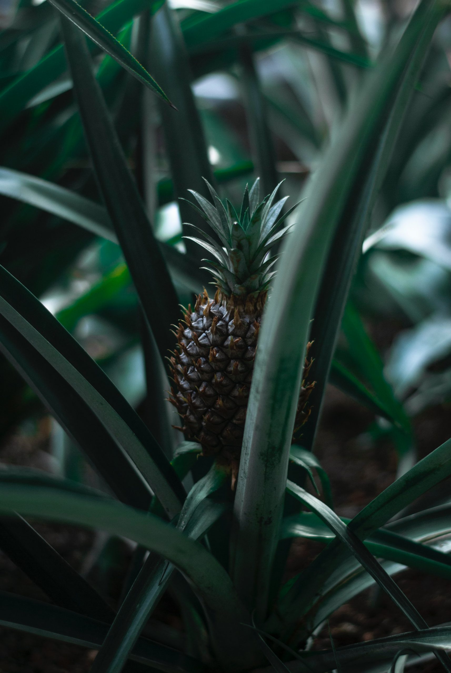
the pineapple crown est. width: 87 mm
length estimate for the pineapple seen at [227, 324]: 239 mm
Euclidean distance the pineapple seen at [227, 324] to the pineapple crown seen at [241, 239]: 66 mm
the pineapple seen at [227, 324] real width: 105 mm
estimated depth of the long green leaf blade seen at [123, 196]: 534 mm
